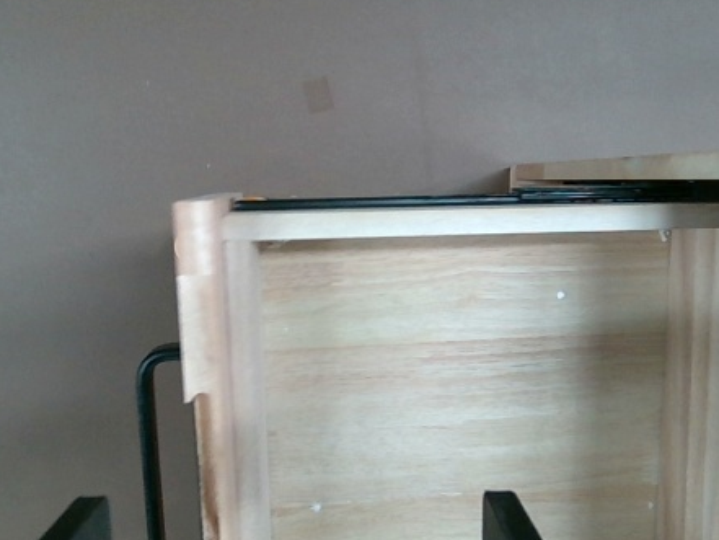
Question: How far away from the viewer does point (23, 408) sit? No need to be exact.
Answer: 0.59 metres.

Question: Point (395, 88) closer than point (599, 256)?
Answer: No.

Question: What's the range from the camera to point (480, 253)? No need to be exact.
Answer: 0.39 metres.

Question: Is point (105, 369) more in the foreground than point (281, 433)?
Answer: No.

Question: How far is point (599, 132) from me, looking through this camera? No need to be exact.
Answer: 0.60 metres.

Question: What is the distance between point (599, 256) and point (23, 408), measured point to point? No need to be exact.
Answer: 0.52 metres.

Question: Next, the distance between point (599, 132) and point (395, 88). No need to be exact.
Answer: 0.20 metres.

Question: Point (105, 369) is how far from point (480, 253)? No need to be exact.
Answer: 0.39 metres.

